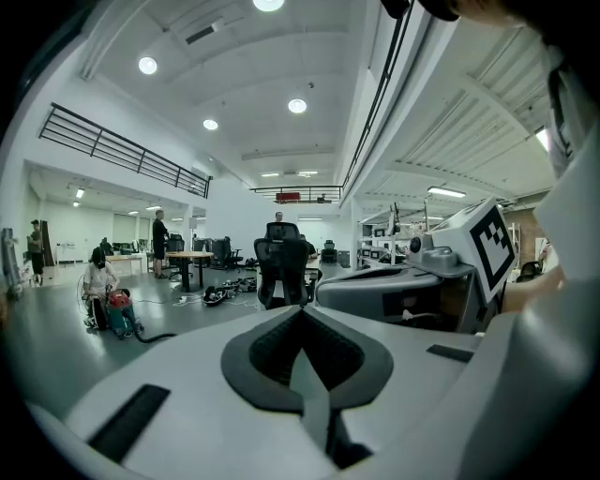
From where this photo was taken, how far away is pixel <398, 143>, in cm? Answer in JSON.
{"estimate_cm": 150.7}
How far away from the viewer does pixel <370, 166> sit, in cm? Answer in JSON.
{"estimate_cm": 231.6}
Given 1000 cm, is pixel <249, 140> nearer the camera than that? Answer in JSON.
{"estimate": true}
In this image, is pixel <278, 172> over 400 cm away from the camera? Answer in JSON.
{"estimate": true}
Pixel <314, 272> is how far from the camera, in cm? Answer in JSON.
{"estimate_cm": 178.7}
